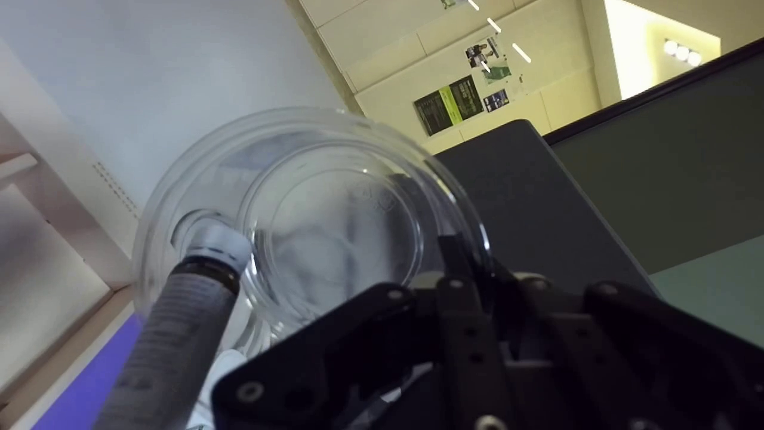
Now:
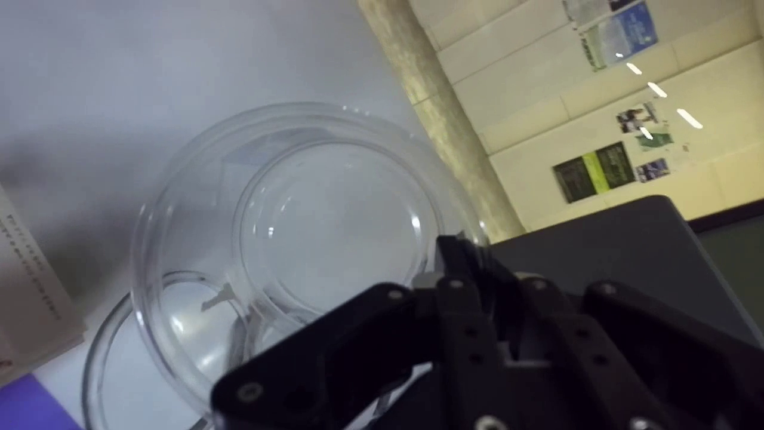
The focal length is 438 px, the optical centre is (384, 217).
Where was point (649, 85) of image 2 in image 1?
[488, 21]
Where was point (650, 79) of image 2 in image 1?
[490, 15]
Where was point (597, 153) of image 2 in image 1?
[450, 87]
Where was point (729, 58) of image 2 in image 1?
out of view
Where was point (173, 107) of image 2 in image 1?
[148, 58]
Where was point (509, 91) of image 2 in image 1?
[368, 27]
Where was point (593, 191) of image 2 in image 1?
[449, 123]
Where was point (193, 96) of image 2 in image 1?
[158, 46]
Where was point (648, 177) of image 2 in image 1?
[493, 107]
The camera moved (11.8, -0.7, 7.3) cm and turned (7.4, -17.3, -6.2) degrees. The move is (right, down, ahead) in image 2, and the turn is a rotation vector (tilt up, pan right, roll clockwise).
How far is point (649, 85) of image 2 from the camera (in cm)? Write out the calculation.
Same point in image 1: (488, 21)
Lens distortion: small
With the camera's turn undone = (488, 21) rotated by (-7.4, 17.3, 6.2) degrees = (654, 85)
Parallax in x = 654 − 649 = 5 px, too small to triangulate
Depth by eye ≈ 421.3 cm
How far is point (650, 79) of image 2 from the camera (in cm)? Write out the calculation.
Same point in image 1: (490, 15)
Lens distortion: small
With the camera's turn undone = (490, 15) rotated by (-7.4, 17.3, 6.2) degrees = (657, 79)
Parallax in x = 657 − 650 = 7 px, too small to triangulate
Depth by eye ≈ 421.2 cm
